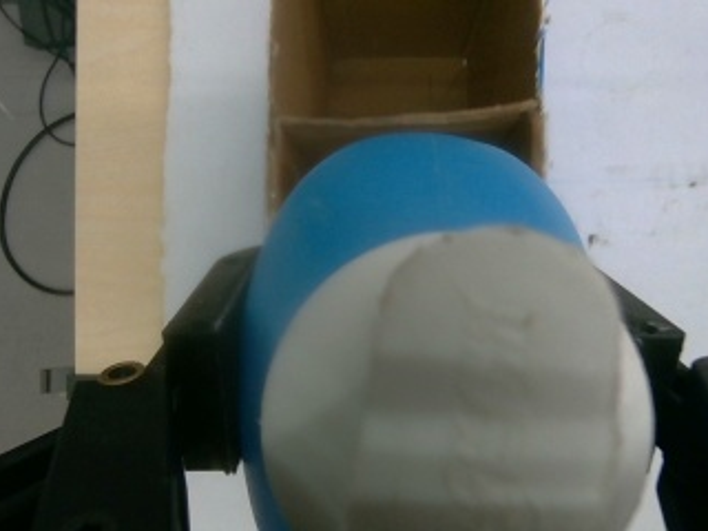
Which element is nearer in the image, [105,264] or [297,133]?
[297,133]

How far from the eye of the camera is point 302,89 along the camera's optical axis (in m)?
0.23

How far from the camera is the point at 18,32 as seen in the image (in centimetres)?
109.3

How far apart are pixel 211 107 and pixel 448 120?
0.24m

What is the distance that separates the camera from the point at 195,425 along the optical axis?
7.8 cm

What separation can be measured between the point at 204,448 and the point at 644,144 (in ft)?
1.15

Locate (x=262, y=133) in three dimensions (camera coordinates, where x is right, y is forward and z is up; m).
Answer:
(-0.068, 0.355, 0.097)

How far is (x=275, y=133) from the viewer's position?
177 mm

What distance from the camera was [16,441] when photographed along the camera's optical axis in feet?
3.55

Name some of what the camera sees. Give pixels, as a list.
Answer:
- bottle [403,209]
- white cap [459,388]

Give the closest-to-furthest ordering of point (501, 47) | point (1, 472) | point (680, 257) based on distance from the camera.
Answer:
point (1, 472) → point (501, 47) → point (680, 257)

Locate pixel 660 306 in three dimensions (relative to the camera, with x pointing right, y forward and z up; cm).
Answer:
(20.6, 32.2, -2.8)

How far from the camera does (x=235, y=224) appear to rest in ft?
1.16

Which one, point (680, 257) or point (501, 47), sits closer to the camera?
point (501, 47)

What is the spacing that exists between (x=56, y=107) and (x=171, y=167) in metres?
0.94

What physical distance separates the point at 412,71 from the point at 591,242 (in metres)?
0.17

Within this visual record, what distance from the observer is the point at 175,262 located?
0.36 meters

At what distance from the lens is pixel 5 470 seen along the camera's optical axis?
0.220 ft
